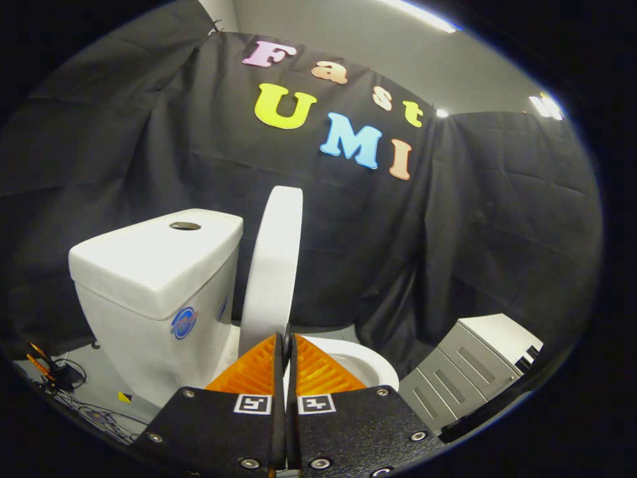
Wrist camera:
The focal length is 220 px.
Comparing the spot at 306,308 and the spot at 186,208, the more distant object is the spot at 306,308.
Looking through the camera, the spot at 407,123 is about 1.252 metres away.
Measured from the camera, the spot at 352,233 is 1.162 metres away.
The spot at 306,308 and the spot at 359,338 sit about 0.411 metres from each other.
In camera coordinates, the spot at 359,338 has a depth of 1.187 metres.
